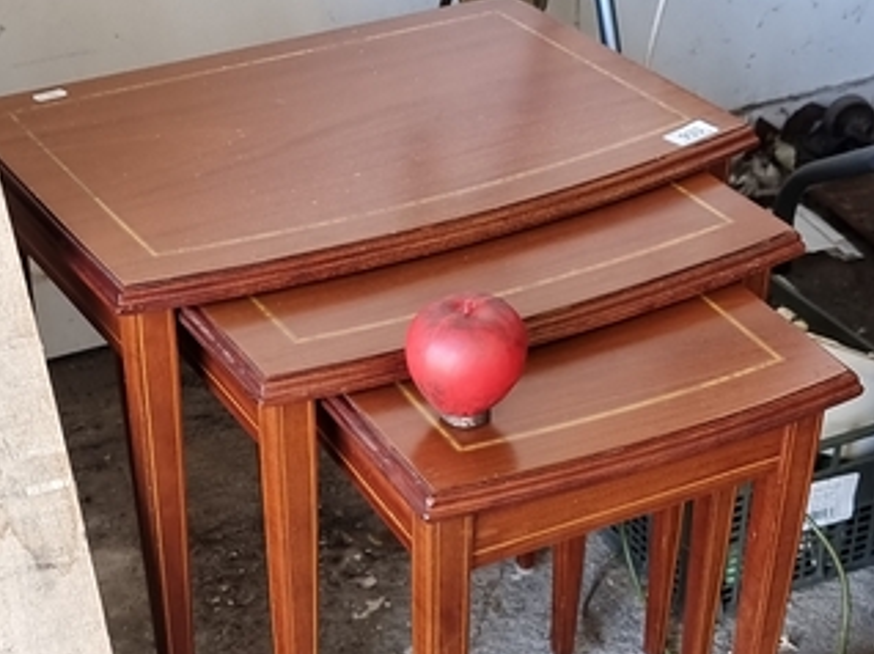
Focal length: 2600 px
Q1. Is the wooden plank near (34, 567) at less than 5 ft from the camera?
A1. No

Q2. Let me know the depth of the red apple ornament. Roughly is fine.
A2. Approximately 6 ft

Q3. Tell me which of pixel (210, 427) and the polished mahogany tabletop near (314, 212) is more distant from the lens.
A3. Pixel (210, 427)

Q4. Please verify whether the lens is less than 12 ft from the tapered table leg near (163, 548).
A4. Yes

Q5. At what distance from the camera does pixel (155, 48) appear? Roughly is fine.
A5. Approximately 9 ft

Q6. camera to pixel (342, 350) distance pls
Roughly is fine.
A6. Approximately 6 ft

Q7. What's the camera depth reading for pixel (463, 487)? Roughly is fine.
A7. Approximately 6 ft

